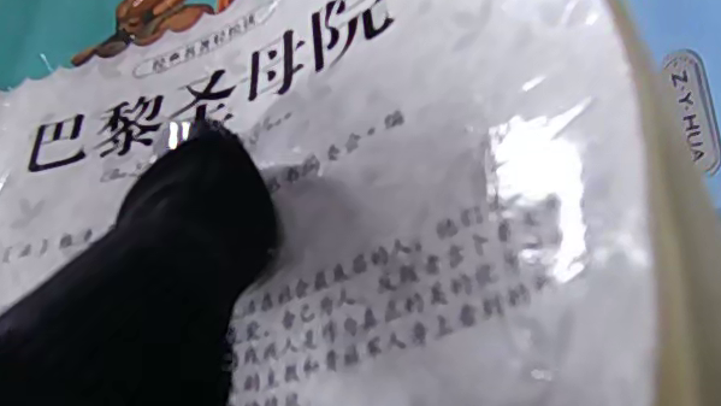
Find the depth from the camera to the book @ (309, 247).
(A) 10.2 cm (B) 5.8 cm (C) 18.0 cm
(A)

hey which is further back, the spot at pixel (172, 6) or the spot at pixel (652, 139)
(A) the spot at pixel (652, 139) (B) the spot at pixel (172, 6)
(B)

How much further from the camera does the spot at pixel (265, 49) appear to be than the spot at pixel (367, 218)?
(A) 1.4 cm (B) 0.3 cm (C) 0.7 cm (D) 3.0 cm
(D)

